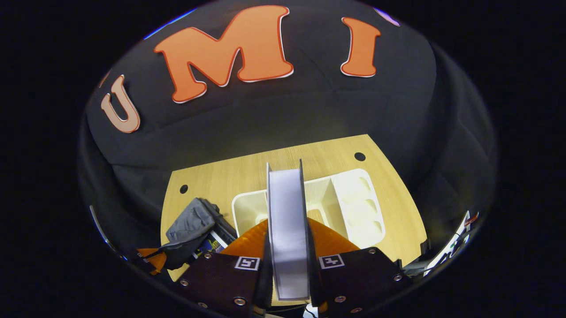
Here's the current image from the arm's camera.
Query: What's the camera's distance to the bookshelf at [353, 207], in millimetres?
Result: The camera is 289 mm from the bookshelf at [353, 207].
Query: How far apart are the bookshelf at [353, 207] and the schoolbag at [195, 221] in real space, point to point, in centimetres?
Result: About 49.8 cm, straight-line.
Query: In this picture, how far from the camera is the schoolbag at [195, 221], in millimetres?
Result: Estimated at 385 mm.
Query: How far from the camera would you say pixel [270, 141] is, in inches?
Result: Pixel [270, 141] sits about 23.2 in away.
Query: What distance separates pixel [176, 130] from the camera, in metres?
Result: It's about 0.396 m away.
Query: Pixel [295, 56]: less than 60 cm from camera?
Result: yes
